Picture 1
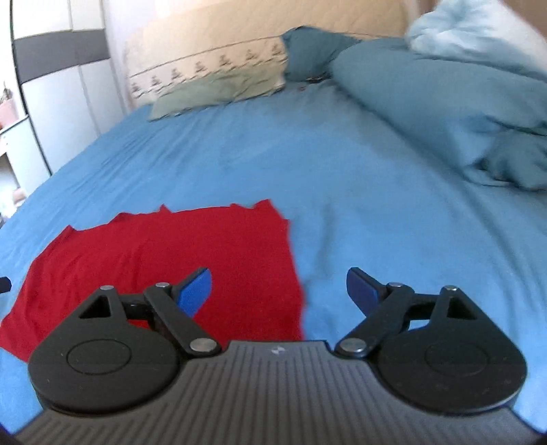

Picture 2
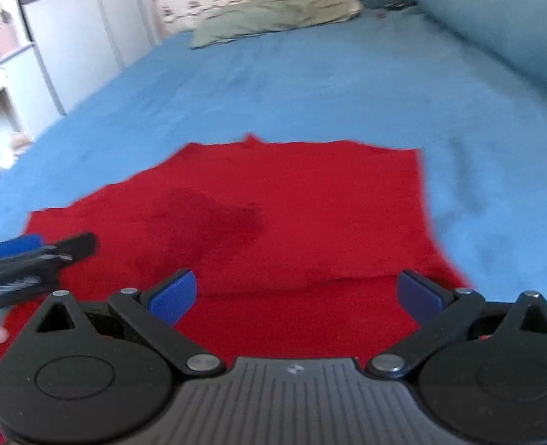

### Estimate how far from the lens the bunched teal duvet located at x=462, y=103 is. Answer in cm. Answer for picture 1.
27.9 centimeters

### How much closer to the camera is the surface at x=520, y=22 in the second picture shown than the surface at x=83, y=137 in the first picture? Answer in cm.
75.5 centimeters

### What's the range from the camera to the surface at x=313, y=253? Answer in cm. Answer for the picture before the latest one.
27.2 centimeters

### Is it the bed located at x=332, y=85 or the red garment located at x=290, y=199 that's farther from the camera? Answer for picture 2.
the bed

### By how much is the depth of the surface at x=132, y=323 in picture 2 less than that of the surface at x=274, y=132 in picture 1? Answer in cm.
52.9 centimeters

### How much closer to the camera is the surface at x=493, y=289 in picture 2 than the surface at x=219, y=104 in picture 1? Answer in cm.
85.7 centimeters

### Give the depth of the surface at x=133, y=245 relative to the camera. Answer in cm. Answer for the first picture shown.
31.8 centimeters

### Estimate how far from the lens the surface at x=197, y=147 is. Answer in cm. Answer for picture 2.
40.4 centimeters

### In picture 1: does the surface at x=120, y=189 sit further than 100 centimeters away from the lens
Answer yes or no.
no

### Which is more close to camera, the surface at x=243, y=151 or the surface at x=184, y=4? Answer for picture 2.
the surface at x=243, y=151

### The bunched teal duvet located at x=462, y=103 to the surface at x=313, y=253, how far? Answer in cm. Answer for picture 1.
32.0 centimeters

